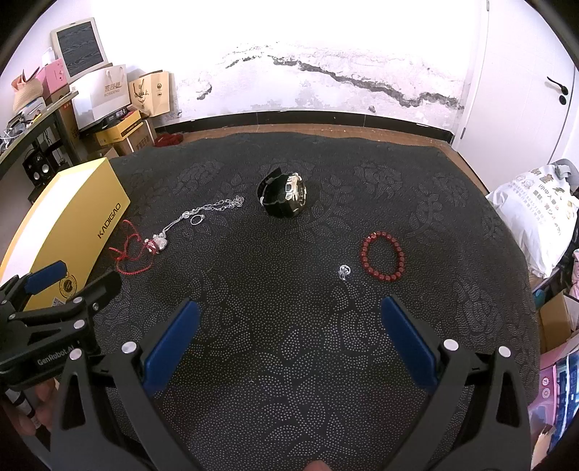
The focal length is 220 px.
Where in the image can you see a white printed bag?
[536, 217]

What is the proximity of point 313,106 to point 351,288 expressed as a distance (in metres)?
1.523

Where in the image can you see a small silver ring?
(344, 271)

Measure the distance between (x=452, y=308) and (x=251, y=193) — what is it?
328 mm

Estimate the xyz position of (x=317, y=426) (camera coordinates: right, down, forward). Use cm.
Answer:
(2.4, 17.3, 14.7)

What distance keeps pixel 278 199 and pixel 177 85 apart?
164.1 cm

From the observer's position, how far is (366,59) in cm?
106.9

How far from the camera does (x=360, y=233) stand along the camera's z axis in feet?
0.934

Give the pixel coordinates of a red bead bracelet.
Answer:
(383, 256)

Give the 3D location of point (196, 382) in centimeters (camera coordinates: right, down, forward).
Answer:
(-9.4, 14.5, 17.3)

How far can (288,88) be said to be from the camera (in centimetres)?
129.2

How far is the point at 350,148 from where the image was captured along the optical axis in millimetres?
422

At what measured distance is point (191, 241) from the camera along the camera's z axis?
0.284 m

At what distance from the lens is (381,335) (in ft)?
0.660

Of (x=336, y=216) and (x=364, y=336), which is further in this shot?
(x=336, y=216)

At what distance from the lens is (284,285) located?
0.795ft

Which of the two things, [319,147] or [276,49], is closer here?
[319,147]

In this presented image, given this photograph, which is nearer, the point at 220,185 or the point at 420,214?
the point at 420,214

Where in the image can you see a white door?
(536,73)

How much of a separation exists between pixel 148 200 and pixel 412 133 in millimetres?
1820

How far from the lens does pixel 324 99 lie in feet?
4.399
